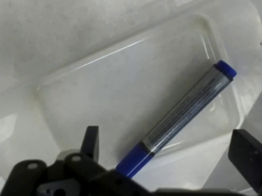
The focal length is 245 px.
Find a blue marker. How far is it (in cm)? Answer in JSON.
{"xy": [184, 113], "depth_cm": 19.7}
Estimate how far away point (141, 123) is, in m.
0.219
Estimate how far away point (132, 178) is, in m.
0.237
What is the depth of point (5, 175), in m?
0.246
